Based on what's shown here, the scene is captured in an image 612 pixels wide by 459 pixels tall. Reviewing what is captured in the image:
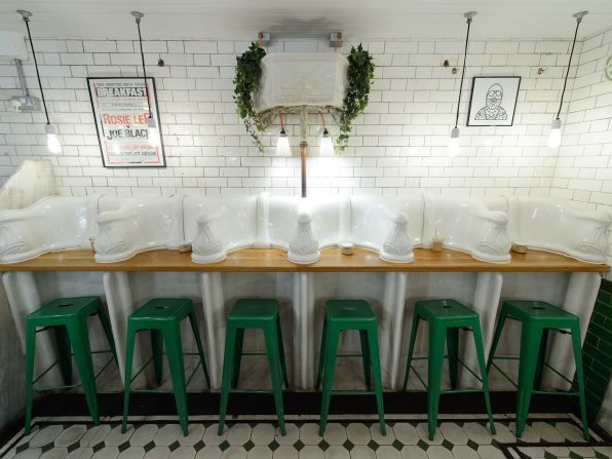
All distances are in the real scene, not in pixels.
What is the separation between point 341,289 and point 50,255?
246cm

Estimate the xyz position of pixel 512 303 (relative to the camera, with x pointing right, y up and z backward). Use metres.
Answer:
(1.67, -0.60, -2.16)

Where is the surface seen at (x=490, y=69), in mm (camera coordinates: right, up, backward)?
(1772, 1538, -2573)

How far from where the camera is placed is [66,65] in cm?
264

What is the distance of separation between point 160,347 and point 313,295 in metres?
1.48

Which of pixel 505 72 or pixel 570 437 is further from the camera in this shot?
pixel 505 72

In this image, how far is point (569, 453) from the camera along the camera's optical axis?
191 centimetres

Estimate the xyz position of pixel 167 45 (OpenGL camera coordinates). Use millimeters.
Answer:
(-1288, 1721, -2589)

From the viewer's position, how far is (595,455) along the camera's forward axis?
6.22 feet

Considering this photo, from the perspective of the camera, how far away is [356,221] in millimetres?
2533

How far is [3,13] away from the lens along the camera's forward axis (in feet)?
7.21

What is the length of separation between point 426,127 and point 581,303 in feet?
6.52

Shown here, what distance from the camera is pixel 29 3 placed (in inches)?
80.6

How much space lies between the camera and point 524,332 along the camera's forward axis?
6.65 feet

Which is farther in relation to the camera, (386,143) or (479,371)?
(386,143)

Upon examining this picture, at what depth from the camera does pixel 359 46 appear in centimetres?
213

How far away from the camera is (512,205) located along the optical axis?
8.26ft

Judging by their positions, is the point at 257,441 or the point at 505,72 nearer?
the point at 257,441

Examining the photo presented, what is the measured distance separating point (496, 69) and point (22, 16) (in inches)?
162

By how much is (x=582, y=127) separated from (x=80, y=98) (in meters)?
4.72

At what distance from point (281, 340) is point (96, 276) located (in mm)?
1691
